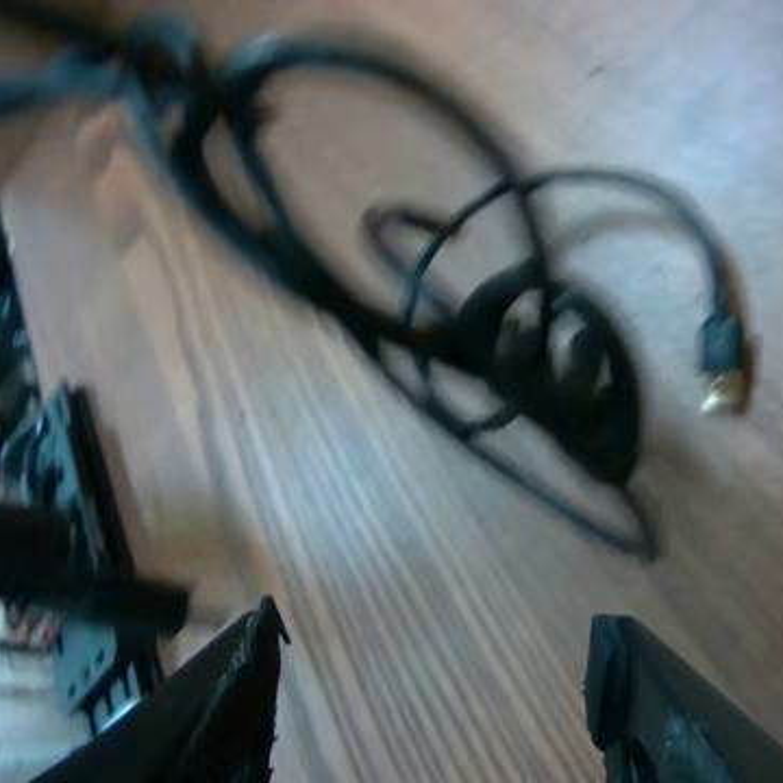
Robot self-check: advance 40 centimetres in gripper direction; still short of the plug?
[A] No [B] Yes
[A] No
In this picture, the plug is left of the gripper or right?
[A] left [B] right
[B] right
